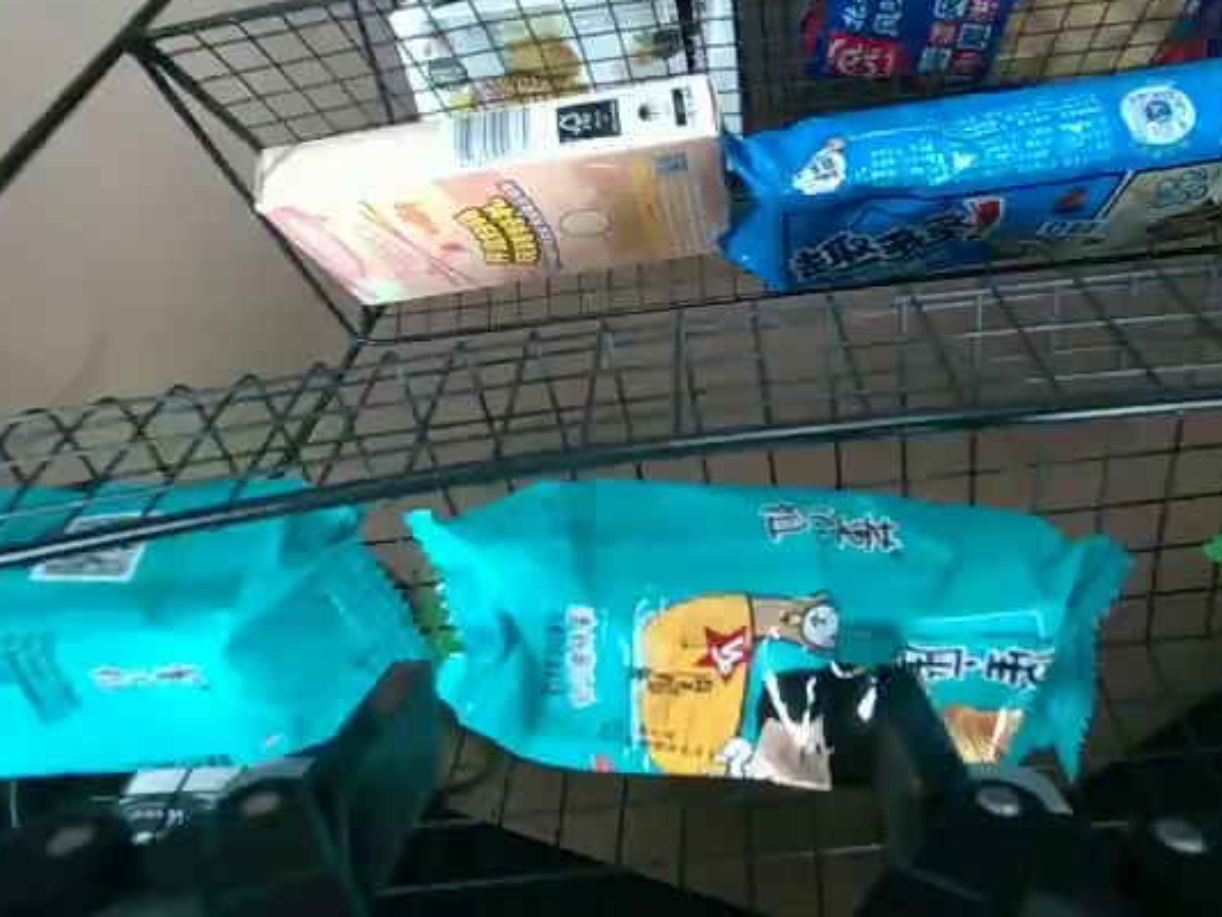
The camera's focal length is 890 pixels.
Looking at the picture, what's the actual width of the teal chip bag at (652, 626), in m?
Approximately 0.049 m.

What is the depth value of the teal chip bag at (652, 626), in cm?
The depth is 14.3 cm.

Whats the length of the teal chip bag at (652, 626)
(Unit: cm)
My estimate is 11.0 cm.

